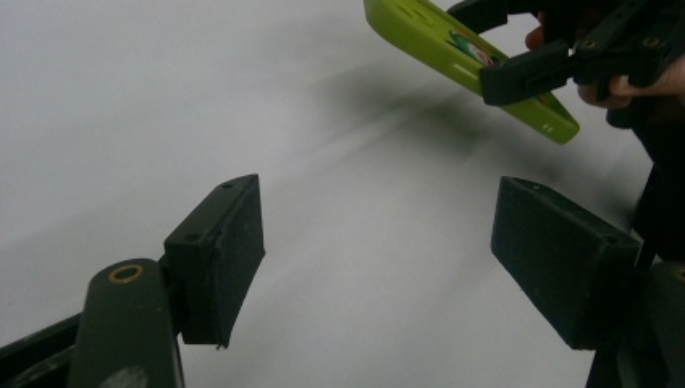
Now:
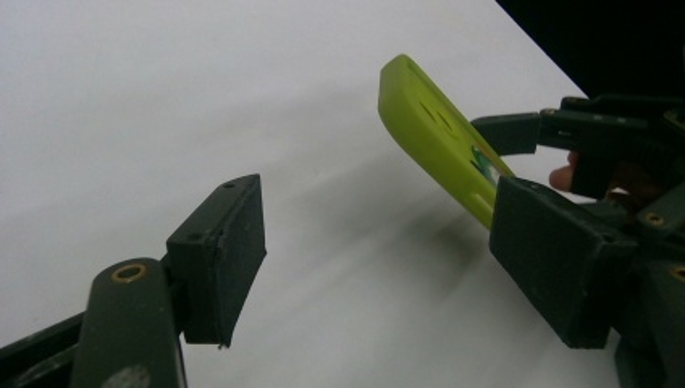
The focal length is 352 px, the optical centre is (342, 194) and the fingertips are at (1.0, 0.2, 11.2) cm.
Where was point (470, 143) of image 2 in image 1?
[447, 28]
